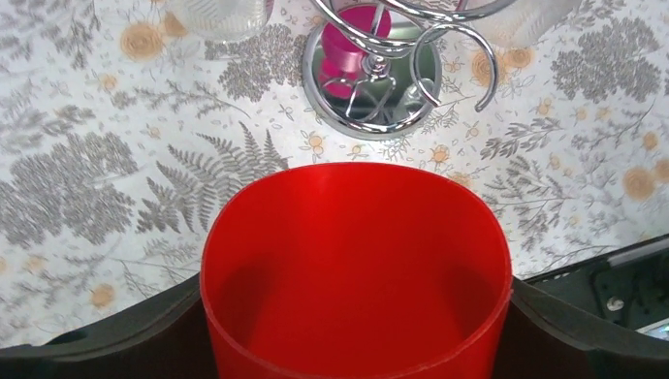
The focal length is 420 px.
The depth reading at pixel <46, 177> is 16.0 inches.
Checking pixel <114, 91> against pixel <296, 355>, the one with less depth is pixel <296, 355>.
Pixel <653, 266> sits 16.9 inches from the camera.
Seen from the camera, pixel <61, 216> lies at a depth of 15.8 inches.
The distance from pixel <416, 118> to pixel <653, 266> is 12.2 inches.
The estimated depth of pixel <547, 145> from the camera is 17.8 inches.
